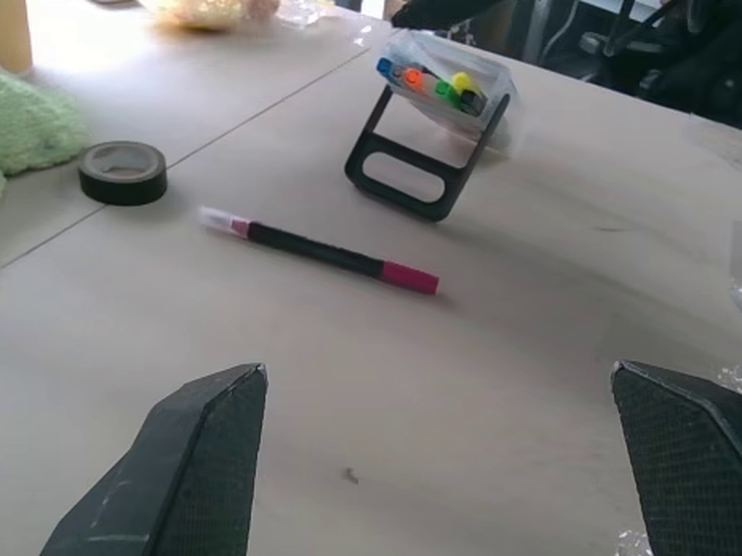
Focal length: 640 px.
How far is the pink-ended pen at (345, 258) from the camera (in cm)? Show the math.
Actual size ≈ 14.3 cm
Opposite edges: (202, 215), (436, 286)
Apparent size = sqrt((436 - 202)^2 + (286 - 215)^2) = 245 px
Distance = focal length * actual size / apparent size = 640 * 14.3 / 245 = 37.4 cm
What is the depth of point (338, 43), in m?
0.62
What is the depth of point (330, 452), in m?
0.26
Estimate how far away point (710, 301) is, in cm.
39.2
